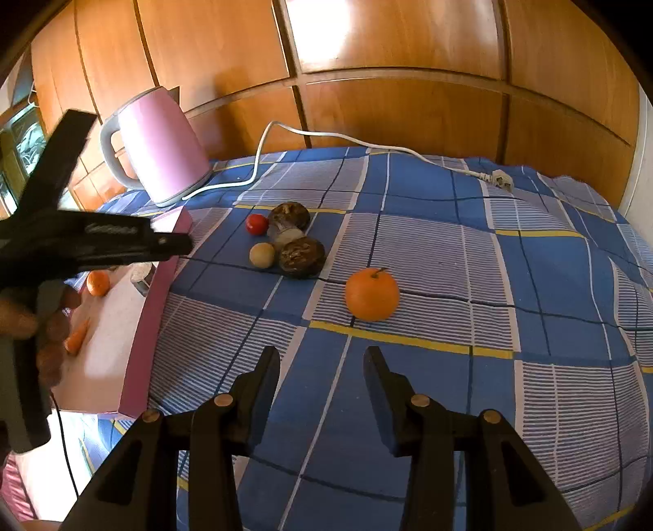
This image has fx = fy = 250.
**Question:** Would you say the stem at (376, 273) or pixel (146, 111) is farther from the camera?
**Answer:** pixel (146, 111)

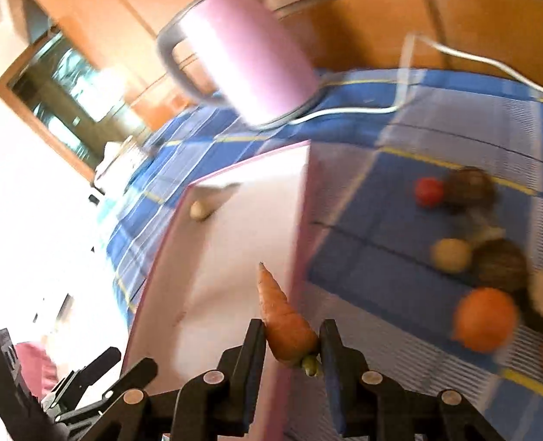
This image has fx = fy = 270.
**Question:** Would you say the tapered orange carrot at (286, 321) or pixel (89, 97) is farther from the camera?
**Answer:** pixel (89, 97)

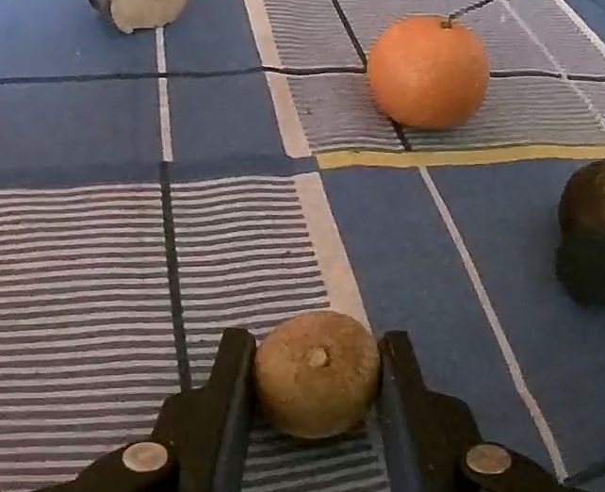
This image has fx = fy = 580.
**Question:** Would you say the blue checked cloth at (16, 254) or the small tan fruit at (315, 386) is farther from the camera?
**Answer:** the blue checked cloth

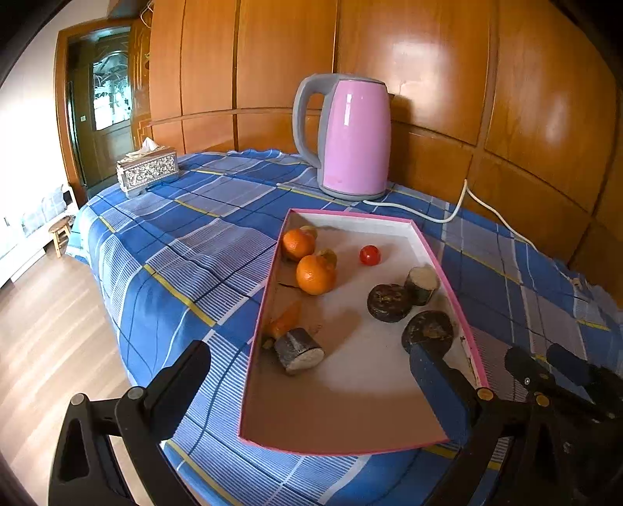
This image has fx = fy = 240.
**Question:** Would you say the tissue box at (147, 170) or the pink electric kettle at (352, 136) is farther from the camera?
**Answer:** the tissue box

